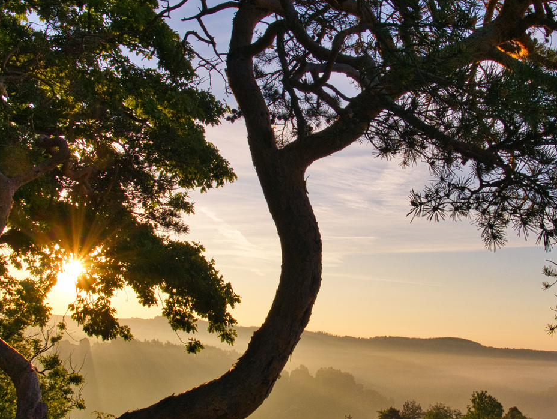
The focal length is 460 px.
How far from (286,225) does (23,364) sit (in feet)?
8.87

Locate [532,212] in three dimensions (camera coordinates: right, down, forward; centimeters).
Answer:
(258, 2, 439)

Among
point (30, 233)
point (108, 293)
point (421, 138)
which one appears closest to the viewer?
point (421, 138)

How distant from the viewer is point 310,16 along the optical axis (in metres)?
4.09

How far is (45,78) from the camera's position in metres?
8.06

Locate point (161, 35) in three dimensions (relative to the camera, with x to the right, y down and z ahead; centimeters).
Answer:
(-200, -302, 838)

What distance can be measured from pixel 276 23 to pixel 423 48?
158 centimetres

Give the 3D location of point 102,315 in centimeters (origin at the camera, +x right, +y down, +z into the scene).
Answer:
(-364, 223, 1008)

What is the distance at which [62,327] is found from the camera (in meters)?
9.29

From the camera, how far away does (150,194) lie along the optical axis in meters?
9.42

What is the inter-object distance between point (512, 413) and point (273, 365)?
5449cm

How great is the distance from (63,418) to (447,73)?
722 inches

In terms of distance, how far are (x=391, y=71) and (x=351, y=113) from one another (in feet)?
2.66

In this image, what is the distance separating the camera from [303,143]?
461 cm

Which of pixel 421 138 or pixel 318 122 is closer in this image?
pixel 421 138

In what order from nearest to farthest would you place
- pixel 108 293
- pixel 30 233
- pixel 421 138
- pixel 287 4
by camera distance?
pixel 287 4 < pixel 421 138 < pixel 30 233 < pixel 108 293

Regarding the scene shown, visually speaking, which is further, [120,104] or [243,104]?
[120,104]

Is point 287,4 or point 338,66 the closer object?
point 287,4

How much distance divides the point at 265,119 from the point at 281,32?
33.2 inches

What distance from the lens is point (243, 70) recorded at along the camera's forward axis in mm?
4815

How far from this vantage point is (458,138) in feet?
12.7

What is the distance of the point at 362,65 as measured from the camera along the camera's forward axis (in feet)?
14.4

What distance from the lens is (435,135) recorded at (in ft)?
12.4
